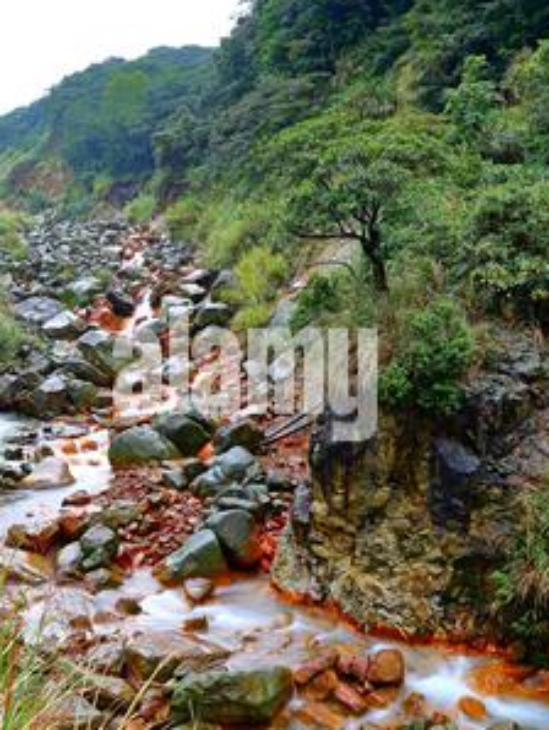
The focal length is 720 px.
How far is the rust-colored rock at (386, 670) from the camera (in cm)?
433.2
